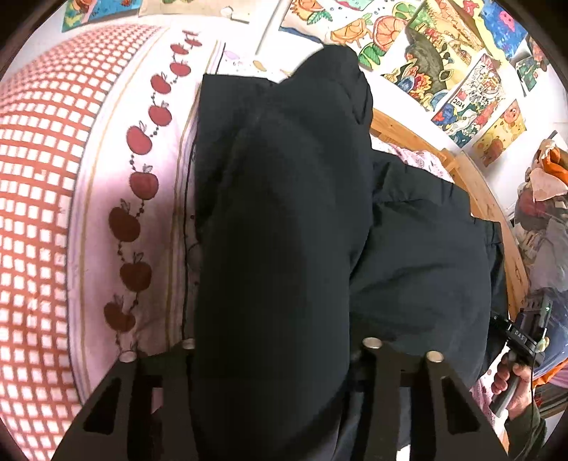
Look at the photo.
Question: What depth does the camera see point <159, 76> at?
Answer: I'd estimate 10.7 cm.

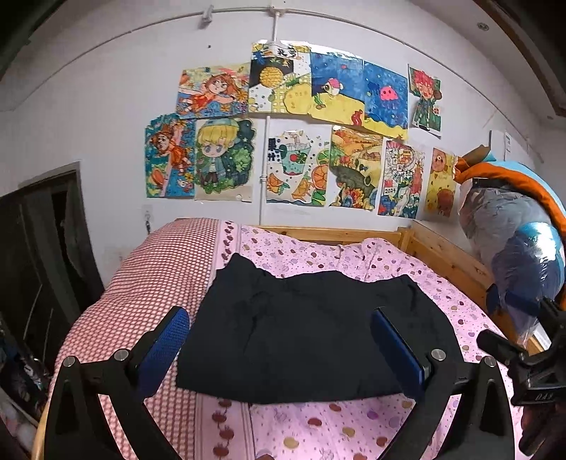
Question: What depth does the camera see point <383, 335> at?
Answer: I'd estimate 8.8 cm.

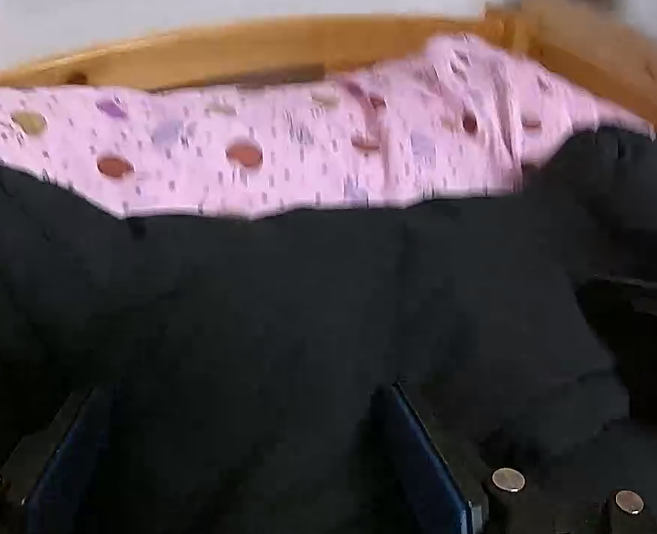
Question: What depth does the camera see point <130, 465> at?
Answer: I'd estimate 9.0 cm.

